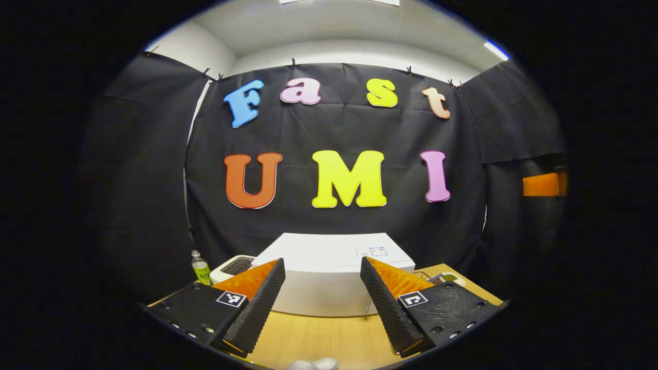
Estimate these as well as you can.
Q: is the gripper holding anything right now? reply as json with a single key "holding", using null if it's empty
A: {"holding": null}
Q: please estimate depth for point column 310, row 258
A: 37.1 cm
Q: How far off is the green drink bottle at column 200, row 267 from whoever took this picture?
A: 35.1 cm
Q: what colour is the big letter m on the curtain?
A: bright yellow
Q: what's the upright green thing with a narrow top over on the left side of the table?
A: it's a drink bottle.
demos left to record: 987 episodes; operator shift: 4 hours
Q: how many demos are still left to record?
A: 987 episodes
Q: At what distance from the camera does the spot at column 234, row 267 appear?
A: 40.2 cm
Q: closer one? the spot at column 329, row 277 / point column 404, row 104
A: the spot at column 329, row 277
